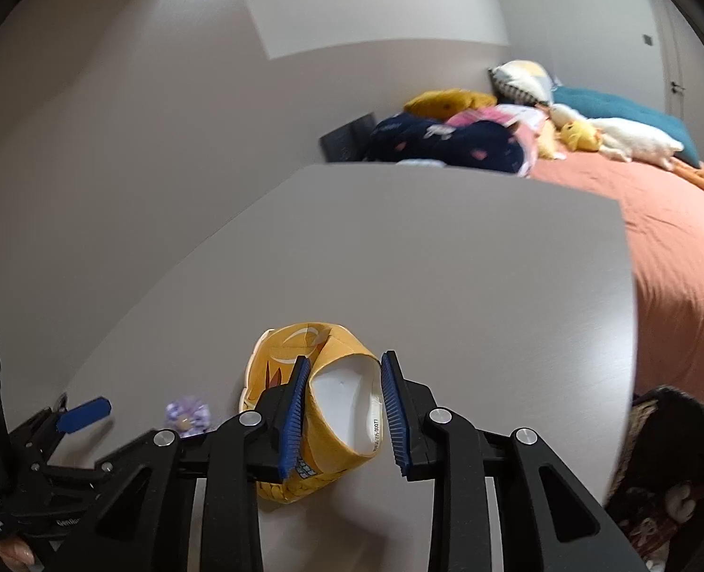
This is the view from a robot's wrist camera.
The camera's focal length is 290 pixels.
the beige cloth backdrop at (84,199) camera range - no beige cloth backdrop visible
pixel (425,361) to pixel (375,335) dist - 3.9 cm
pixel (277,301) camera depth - 24.4 cm
